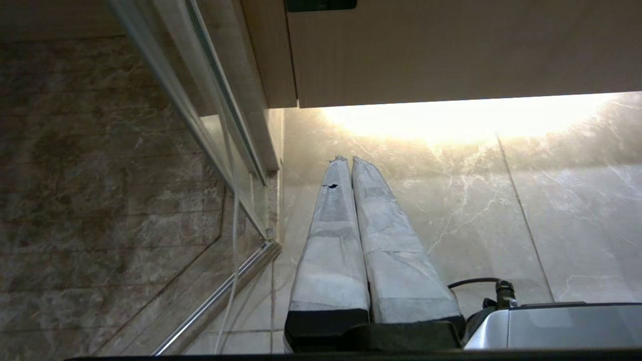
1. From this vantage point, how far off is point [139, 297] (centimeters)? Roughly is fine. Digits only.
60
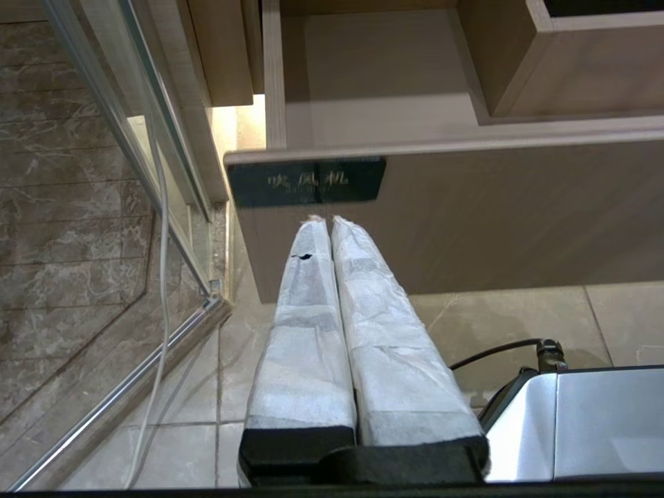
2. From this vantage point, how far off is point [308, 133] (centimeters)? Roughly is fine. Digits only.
51
